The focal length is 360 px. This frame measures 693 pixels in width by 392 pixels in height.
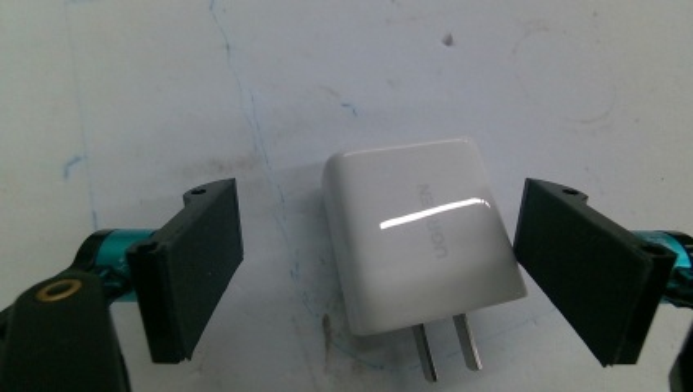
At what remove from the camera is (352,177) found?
0.093 metres

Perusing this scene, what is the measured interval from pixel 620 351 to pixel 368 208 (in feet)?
0.194

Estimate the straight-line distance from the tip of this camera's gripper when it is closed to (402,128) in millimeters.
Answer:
38

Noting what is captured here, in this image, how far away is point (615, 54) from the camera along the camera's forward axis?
16.1cm

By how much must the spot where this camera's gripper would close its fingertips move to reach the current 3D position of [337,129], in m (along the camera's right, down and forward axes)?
(-0.013, -0.030, 0.014)

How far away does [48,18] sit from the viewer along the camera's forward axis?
127 mm

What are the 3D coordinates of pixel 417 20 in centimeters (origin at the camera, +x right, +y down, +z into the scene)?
(3.1, -7.5, 15.1)

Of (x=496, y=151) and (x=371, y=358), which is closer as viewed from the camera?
(x=371, y=358)

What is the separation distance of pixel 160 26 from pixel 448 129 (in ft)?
0.378

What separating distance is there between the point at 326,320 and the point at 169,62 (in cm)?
10.5

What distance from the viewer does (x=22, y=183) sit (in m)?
0.105

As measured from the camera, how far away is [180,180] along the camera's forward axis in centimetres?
11.2

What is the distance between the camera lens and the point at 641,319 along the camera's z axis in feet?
0.213

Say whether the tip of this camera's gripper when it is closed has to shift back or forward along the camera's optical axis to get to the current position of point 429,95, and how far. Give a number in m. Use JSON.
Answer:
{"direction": "forward", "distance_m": 0.025}

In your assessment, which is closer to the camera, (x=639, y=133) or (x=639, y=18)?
(x=639, y=133)

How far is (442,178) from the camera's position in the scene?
0.097 meters

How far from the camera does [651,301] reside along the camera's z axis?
0.064m

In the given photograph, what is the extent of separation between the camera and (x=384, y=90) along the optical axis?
0.445 ft

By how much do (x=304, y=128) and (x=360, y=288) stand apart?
6.3cm

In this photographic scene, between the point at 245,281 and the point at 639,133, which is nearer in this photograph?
the point at 245,281

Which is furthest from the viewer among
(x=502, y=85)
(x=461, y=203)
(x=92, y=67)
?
(x=502, y=85)

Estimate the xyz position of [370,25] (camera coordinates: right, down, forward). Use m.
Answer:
(0.011, -0.070, 0.146)

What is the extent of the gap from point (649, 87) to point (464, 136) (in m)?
0.098

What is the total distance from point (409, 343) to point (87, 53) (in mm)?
146

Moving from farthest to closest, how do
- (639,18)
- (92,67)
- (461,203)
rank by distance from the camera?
(639,18)
(92,67)
(461,203)

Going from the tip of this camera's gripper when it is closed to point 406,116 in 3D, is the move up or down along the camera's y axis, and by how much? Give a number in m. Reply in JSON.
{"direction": "up", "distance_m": 0.036}

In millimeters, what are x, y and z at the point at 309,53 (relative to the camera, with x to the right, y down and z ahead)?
(-14, -55, 137)
